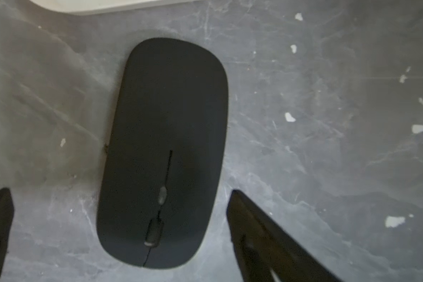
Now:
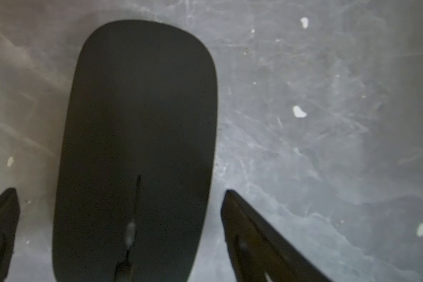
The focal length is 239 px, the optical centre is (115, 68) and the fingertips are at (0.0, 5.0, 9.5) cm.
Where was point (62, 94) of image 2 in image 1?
[107, 91]
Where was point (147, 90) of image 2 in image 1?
[174, 92]
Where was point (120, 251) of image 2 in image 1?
[153, 210]
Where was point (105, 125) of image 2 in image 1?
[142, 116]
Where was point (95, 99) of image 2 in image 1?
[135, 96]
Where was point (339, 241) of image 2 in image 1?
[322, 227]
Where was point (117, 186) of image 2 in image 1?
[147, 165]
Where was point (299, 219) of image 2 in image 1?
[290, 205]
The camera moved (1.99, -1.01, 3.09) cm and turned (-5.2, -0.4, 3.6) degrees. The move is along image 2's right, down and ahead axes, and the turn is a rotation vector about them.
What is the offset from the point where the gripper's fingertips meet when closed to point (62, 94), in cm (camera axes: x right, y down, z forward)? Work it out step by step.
Match in image 1: (107, 91)
Lens distortion: small
Without the rotation = (107, 91) rotated by (5.2, 0.4, -3.6) degrees = (109, 70)
Parallax in x = 109 − 62 = 47 px
Pixels from centre = 109 − 115 = -6 px
Depth = (focal length × move right − pixels from centre × move ahead) / parallax = (239 × 1.99 − (-6) × 3.09) / 47 = (475.61 − (-18.54)) / 47 = 494.15 / 47 = 10.5 cm
Right of the camera = (x − centre x) × depth / focal length = (62 − 115) × 10.5 / 239 = -2.3 cm
Down from the camera = (y − centre y) × depth / focal length = (94 − 68) × 10.5 / 239 = 1.1 cm
From the fingertips = (right, down, depth) − fingertips = (-2.3, 1.1, 10.5) − (0.0, 5.0, 9.5) = (-2.3, -3.9, 1.0) cm
Between the fingers? no
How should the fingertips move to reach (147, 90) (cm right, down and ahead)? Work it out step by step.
Match in image 1: (174, 92)
Lens distortion: small
Without the rotation = (174, 92) rotated by (5.2, 0.4, -3.6) degrees = (176, 66)
Parallax in x = 176 − 147 = 29 px
Pixels from centre = 176 − 115 = 61 px
Depth = (focal length × move right − pixels from centre × move ahead) / parallax = (239 × 1.99 − 61 × 3.09) / 29 = (475.61 − 188.49) / 29 = 287.12 / 29 = 9.9 cm
Right of the camera = (x − centre x) × depth / focal length = (147 − 115) × 9.9 / 239 = 1.3 cm
Down from the camera = (y − centre y) × depth / focal length = (90 − 68) × 9.9 / 239 = 0.9 cm
From the fingertips = (right, down, depth) − fingertips = (1.3, 0.9, 9.9) − (0.0, 5.0, 9.5) = (1.3, -4.1, 0.4) cm
Between the fingers? no
